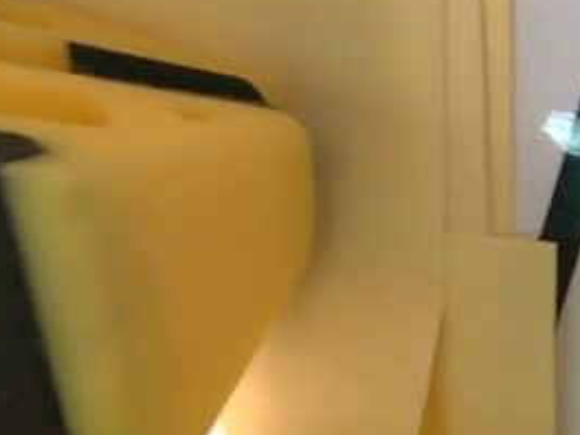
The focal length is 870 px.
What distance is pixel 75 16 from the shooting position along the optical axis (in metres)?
0.10

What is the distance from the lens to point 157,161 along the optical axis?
0.207ft

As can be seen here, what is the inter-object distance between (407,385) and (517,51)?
3.5 centimetres

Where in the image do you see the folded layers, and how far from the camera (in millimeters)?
(359,201), 94 millimeters

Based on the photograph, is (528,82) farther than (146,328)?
Yes

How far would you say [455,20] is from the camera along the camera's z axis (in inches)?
3.42

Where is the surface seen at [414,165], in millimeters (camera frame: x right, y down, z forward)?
(12, -5, 90)

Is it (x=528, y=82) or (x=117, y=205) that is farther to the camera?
(x=528, y=82)

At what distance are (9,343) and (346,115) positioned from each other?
0.05m

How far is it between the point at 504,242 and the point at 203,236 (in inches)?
1.27

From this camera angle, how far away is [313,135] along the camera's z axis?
96 millimetres

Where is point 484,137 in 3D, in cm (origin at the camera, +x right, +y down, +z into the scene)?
(1.8, -0.7, 8.6)

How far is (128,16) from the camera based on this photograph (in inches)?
4.24

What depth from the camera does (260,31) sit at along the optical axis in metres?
0.10

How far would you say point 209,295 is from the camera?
0.07 metres

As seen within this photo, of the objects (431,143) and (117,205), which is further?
(431,143)

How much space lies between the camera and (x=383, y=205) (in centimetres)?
9.2

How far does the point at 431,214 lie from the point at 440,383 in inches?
0.68
